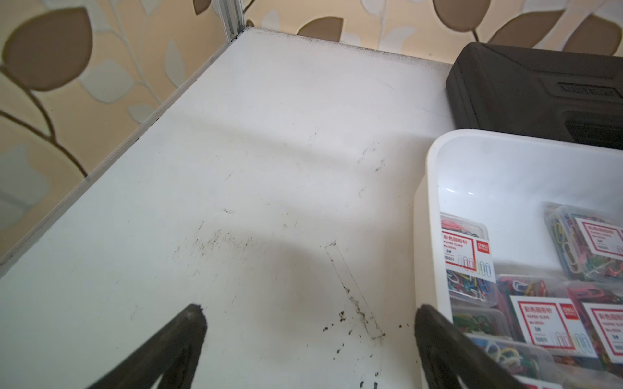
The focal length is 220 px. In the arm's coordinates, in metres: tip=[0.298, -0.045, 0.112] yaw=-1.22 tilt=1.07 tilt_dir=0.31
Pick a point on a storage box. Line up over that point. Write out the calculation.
Storage box: at (425, 208)
Spot straight below the gripper: (303, 334)
Offset right in the image: about 0.094 m
Offset up in the image: about 0.075 m
Image right, in the arm's axes = (cos(yaw), sin(yaw)) = (cos(-1.22), sin(-1.22)) = (0.344, -0.939)
Image up, in the arm's axes = (-sin(yaw), cos(yaw)) = (0.939, 0.344)
Move = offset right * image right + offset up * image up = 0.094 * (0.344, -0.939) + 0.075 * (0.939, 0.344) = (0.103, -0.062) m
Target = tip + move = (0.298, -0.045) + (0.103, -0.062) = (0.401, -0.107) m
Length of the move = sqrt(0.103^2 + (-0.062)^2) = 0.120 m
Lined up to begin with (within 0.02 m)? 0.120 >= 0.02, so no
